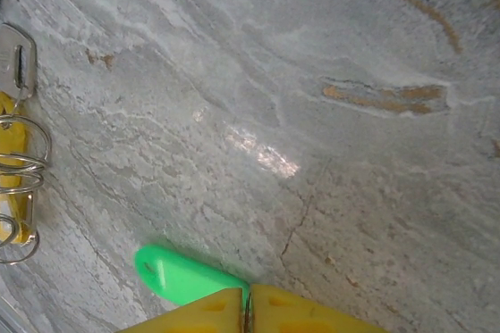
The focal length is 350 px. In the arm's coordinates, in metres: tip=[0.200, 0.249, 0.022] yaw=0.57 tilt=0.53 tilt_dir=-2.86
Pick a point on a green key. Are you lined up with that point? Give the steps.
Green key: pixel (180, 275)
Where the gripper would land: (262, 284)
Gap right in the image ≈ -0.026 m
Gap up in the image ≈ -0.002 m
Image right, in the arm's axes = (cos(yaw), sin(yaw)) = (cos(0.57), sin(0.57)) = (0.842, 0.540)
Image up, in the arm's axes = (-sin(yaw), cos(yaw)) = (-0.540, 0.842)
Move = gap right * image right + gap up * image up = -0.026 * (0.842, 0.540) + (-0.002) * (-0.540, 0.842) = (-0.021, -0.016) m
Target = tip + move = (0.200, 0.249) + (-0.021, -0.016) = (0.179, 0.233) m
Length of the move = sqrt((-0.021)^2 + (-0.016)^2) = 0.026 m
Lined up (within 0.02 m)? 0.026 >= 0.02, so no
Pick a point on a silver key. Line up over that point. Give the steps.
Silver key: pixel (14, 56)
Where the gripper would land: (262, 284)
Gap right in the image ≈ -0.096 m
Gap up in the image ≈ 0.067 m
Image right, in the arm's axes = (cos(yaw), sin(yaw)) = (cos(0.57), sin(0.57)) = (0.842, 0.540)
Image up, in the arm's axes = (-sin(yaw), cos(yaw)) = (-0.540, 0.842)
Move = gap right * image right + gap up * image up = -0.096 * (0.842, 0.540) + 0.067 * (-0.540, 0.842) = (-0.117, 0.005) m
Target = tip + move = (0.200, 0.249) + (-0.117, 0.005) = (0.083, 0.254) m
Length of the move = sqrt((-0.117)^2 + 0.005^2) = 0.117 m
Lined up before the move (within 0.02 m)? 0.117 >= 0.02, so no
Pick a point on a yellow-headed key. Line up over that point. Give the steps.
Yellow-headed key: pixel (8, 147)
Where the gripper would land: (262, 284)
Gap right in the image ≈ -0.102 m
Gap up in the image ≈ 0.033 m
Image right, in the arm's axes = (cos(yaw), sin(yaw)) = (cos(0.57), sin(0.57)) = (0.842, 0.540)
Image up, in the arm's axes = (-sin(yaw), cos(yaw)) = (-0.540, 0.842)
Move = gap right * image right + gap up * image up = -0.102 * (0.842, 0.540) + 0.033 * (-0.540, 0.842) = (-0.104, -0.027) m
Target = tip + move = (0.200, 0.249) + (-0.104, -0.027) = (0.096, 0.222) m
Length of the move = sqrt((-0.104)^2 + (-0.027)^2) = 0.107 m
Lined up before the move (within 0.02 m)? 0.107 >= 0.02, so no
